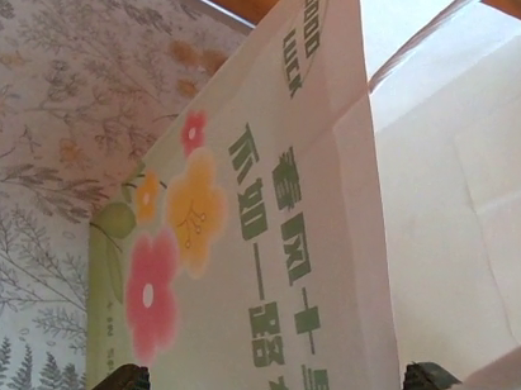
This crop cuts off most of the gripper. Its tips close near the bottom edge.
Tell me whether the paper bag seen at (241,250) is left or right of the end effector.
left
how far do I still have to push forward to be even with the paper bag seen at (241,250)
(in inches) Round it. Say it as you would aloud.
three inches
